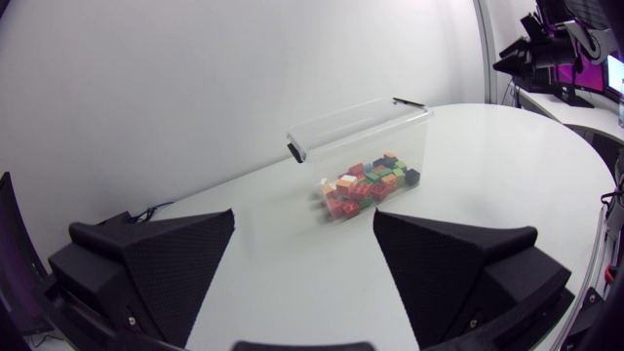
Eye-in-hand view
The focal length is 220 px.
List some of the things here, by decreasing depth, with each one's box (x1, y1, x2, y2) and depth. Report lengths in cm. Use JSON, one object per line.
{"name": "colorful toy block", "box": [406, 169, 420, 186], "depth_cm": 45.0}
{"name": "colorful toy block", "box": [355, 195, 373, 210], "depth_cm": 43.6}
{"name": "colorful toy block", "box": [370, 182, 390, 201], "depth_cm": 43.4}
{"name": "colorful toy block", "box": [341, 200, 360, 218], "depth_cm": 43.0}
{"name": "colorful toy block", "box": [381, 174, 397, 191], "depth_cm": 42.9}
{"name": "colorful toy block", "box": [327, 198, 343, 219], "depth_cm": 41.8}
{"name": "colorful toy block", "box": [349, 183, 370, 200], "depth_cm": 41.7}
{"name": "clear plastic storage box", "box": [288, 98, 433, 219], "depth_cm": 37.9}

